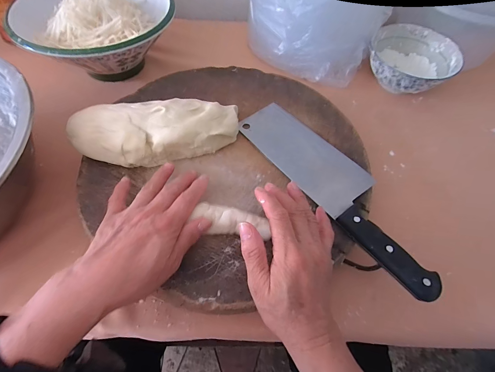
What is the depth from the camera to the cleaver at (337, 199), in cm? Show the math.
Edge pixels: (255, 112), (441, 289)
True span parallel to the image plane ≈ 30.6 cm
Apparent span = √((441 − 255)² + (289 − 112)²) = 257 px
Focal length ≈ 270 px
Depth = focal length × true span ÷ apparent span = 270 × 30.6 ÷ 257 = 32.1 cm
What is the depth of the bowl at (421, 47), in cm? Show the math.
Edge pixels: (369, 59), (463, 60)
True span parallel to the image plane ≈ 16.6 cm
Apparent span = √((463 − 369)² + (60 − 59)²) = 94 px
Depth = focal length × true span ÷ apparent span = 270 × 16.6 ÷ 94 = 47.7 cm
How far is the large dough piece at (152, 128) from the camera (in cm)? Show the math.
Edge pixels: (69, 140), (238, 126)
True span parallel to the image plane ≈ 20.7 cm
Apparent span = √((238 − 69)² + (140 − 126)²) = 170 px
Depth = focal length × true span ÷ apparent span = 270 × 20.7 ÷ 170 = 32.9 cm
